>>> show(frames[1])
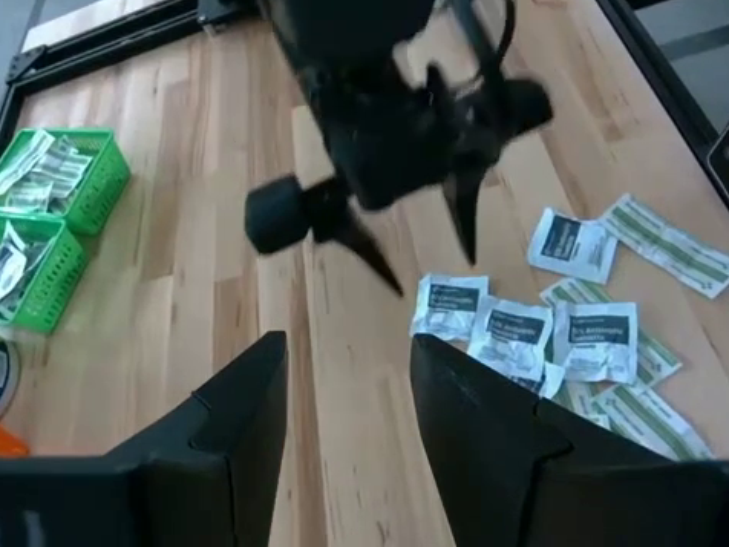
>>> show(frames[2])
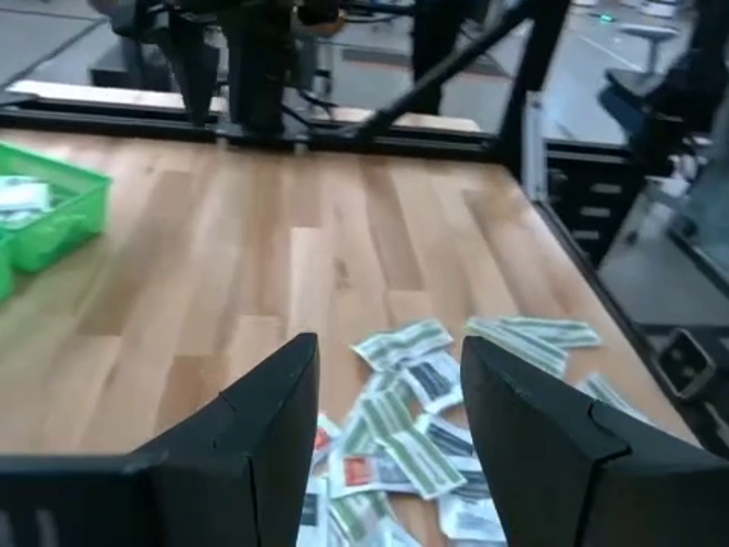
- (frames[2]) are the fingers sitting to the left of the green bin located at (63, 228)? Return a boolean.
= False
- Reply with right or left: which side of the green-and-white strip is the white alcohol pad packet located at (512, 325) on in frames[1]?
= left
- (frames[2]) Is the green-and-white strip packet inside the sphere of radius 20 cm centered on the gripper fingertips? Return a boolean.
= False
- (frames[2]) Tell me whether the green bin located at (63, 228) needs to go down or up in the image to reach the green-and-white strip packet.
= down
